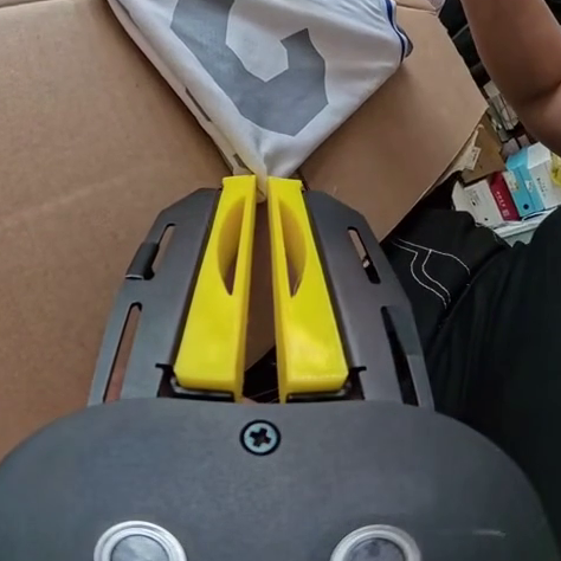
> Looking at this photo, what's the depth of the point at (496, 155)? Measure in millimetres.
1689
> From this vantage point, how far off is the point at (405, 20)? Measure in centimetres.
42.2
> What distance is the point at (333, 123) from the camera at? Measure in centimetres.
24.7
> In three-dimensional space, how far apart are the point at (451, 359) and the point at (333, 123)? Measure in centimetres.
21.7
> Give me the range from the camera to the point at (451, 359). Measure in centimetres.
25.9
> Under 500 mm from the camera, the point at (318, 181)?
yes
